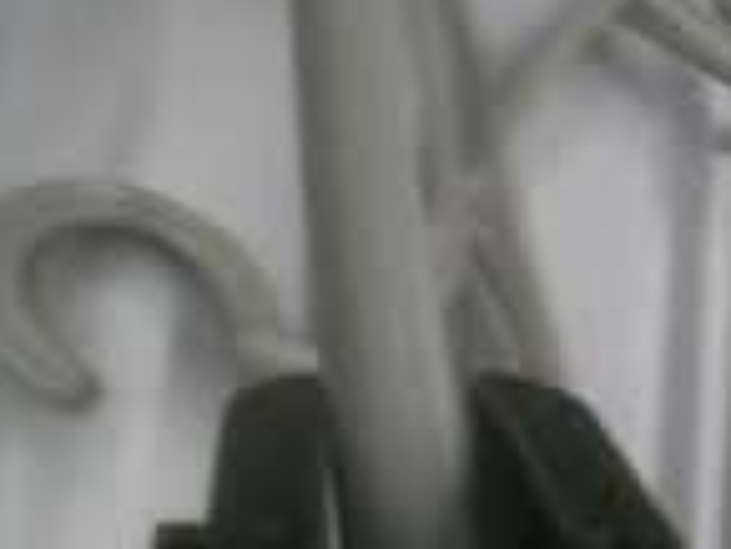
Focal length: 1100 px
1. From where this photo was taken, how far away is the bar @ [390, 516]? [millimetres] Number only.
93
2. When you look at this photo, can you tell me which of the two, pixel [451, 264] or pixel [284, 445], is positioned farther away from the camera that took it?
pixel [451, 264]
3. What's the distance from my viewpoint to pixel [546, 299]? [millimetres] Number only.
286
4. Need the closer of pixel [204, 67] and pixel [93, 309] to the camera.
pixel [93, 309]
